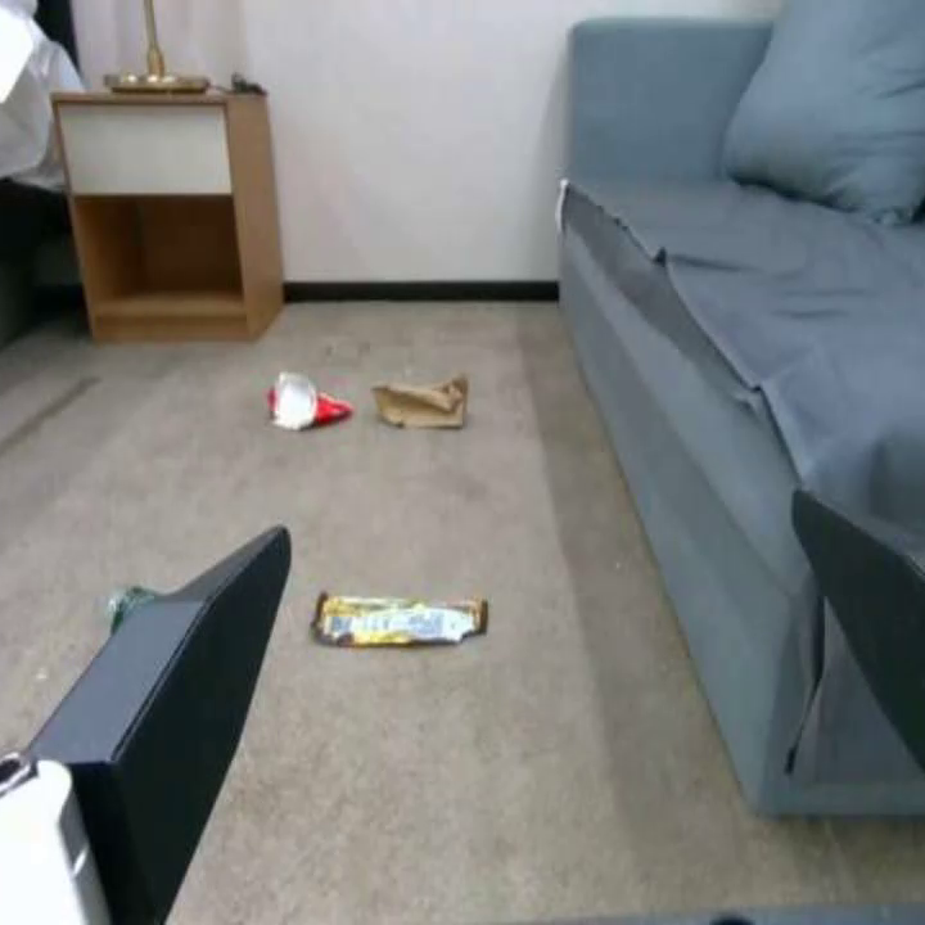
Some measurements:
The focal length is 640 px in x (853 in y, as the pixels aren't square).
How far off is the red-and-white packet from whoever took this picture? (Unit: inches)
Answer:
The camera is 47.0 in from the red-and-white packet.
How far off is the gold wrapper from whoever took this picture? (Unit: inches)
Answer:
The camera is 29.8 in from the gold wrapper.
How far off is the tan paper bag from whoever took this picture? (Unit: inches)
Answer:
The camera is 47.2 in from the tan paper bag.
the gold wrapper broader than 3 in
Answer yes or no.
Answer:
no
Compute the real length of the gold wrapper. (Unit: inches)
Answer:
8.1 in, roughly.
